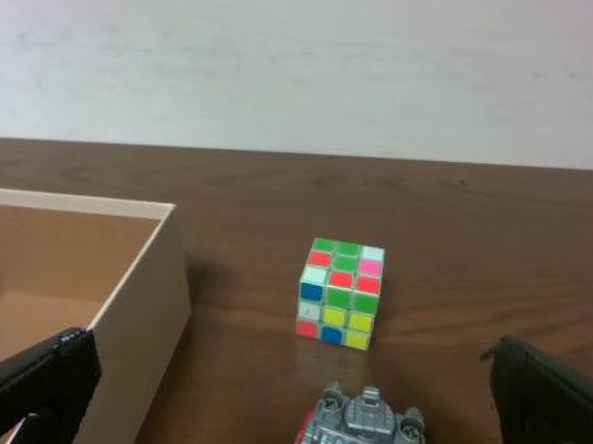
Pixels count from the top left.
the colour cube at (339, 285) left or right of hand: right
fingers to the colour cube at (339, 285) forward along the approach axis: 16.7 cm
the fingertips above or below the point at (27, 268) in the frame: below
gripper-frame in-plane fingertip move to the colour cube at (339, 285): right 3.3 cm and down 9.1 cm
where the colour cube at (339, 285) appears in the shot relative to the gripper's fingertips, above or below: above
